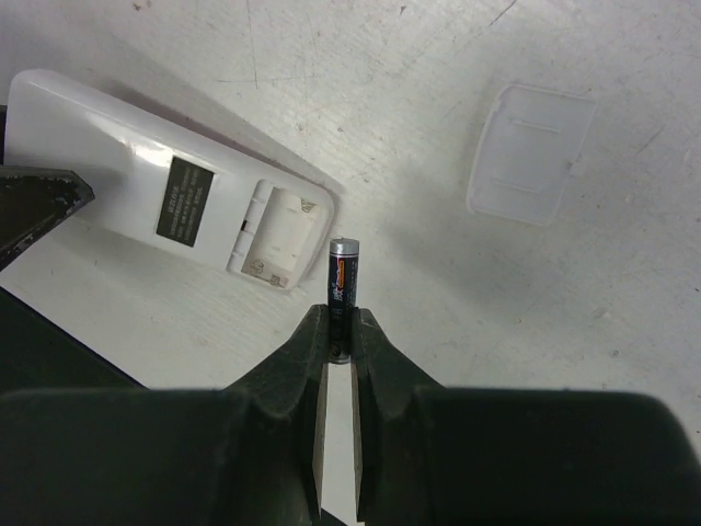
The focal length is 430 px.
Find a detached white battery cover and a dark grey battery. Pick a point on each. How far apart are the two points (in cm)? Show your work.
Detached white battery cover: at (527, 158), depth ≈ 16.4 cm
Dark grey battery: at (344, 249), depth ≈ 13.6 cm
Difference in the image plane ≈ 7.8 cm
Depth difference = 16.4 - 13.6 = 2.8 cm
Straight-line distance = sqrt(difference in the image plane^2 + depth difference^2) = sqrt(7.8^2 + 2.8^2) = 8.3 cm
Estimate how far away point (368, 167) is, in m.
0.183
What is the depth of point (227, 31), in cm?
17.6
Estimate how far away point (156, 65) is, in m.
0.191
